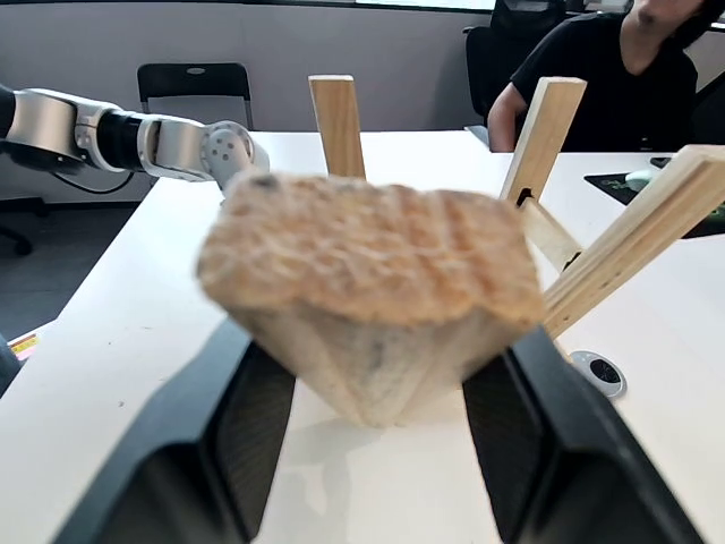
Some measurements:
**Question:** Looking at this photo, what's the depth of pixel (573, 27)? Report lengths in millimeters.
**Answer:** About 874 mm from the camera.

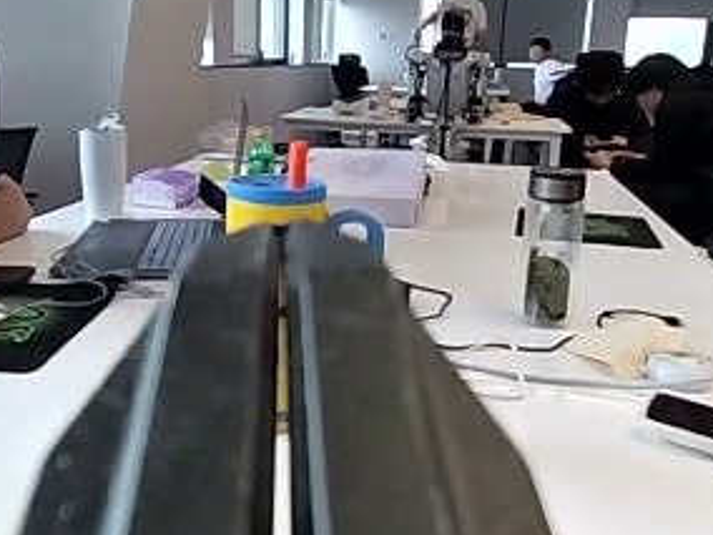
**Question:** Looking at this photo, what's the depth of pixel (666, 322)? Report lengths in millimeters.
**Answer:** About 973 mm from the camera.

